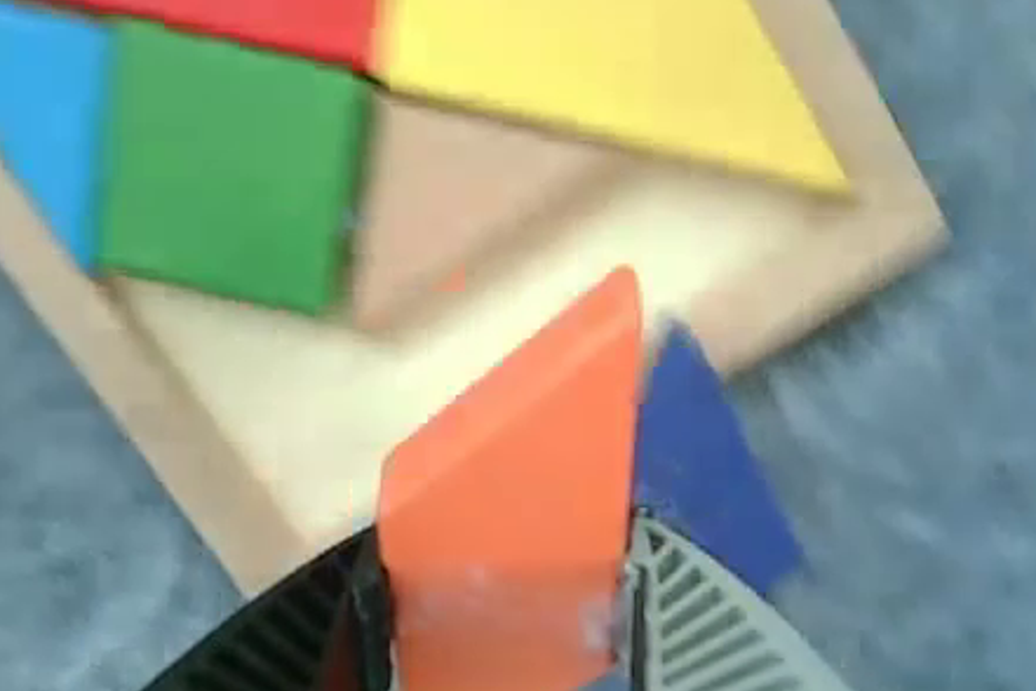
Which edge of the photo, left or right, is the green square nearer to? Left.
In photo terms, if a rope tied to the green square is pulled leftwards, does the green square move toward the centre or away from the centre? Away from the centre.
